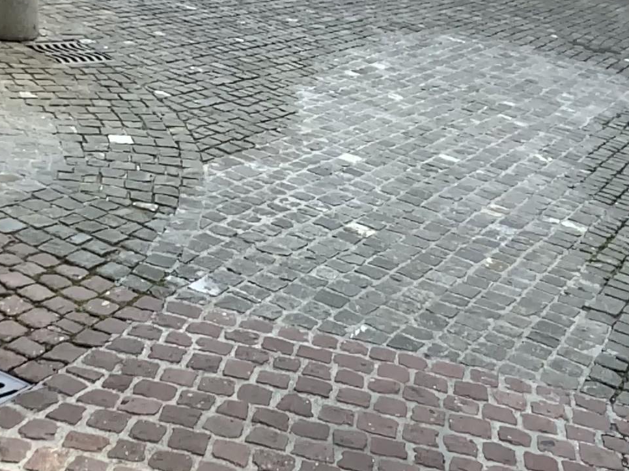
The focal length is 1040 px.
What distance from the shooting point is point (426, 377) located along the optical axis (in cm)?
311

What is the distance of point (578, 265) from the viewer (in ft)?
14.3

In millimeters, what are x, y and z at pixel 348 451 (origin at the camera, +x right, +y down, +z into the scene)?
(85, 542, 2633)

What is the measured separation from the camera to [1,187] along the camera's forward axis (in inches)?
155

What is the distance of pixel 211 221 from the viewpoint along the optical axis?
4020 mm

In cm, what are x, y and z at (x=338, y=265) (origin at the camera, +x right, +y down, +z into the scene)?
(9, 11, 386)

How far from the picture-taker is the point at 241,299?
3419 mm

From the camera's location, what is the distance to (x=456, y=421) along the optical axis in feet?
9.48

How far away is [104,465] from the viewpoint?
2.37 meters

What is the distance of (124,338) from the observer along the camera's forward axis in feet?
9.83

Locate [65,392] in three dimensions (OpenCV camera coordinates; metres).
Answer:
(-0.64, 0.41, 2.64)

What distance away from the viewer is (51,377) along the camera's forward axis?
271 cm
